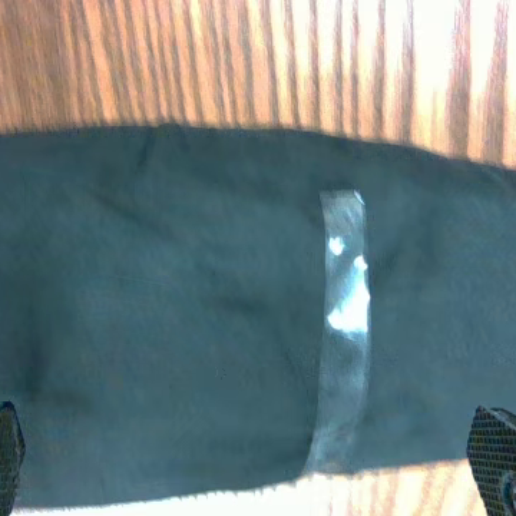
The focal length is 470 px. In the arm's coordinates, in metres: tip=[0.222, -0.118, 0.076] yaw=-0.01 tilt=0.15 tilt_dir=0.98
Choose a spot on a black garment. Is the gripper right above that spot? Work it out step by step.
Black garment: at (164, 202)
Going straight down, the gripper lands at: (238, 279)
Error right in the picture ~ -0.024 m
Error up in the picture ~ 0.034 m
Picture right, in the arm's axes = (cos(yaw), sin(yaw)) = (cos(-0.01), sin(-0.01)) = (1.000, -0.010)
Picture up, in the arm's axes = (-sin(yaw), cos(yaw)) = (0.010, 1.000)
Move = error right * picture right + error up * picture up = -0.024 * (1.000, -0.010) + 0.034 * (0.010, 1.000) = (-0.024, 0.034) m
Target = tip + move = (0.222, -0.118) + (-0.024, 0.034) = (0.198, -0.084) m
Length of the move = sqrt((-0.024)**2 + 0.034**2) = 0.042 m
Lined up (within 0.02 m)? 0.042 >= 0.02, so no
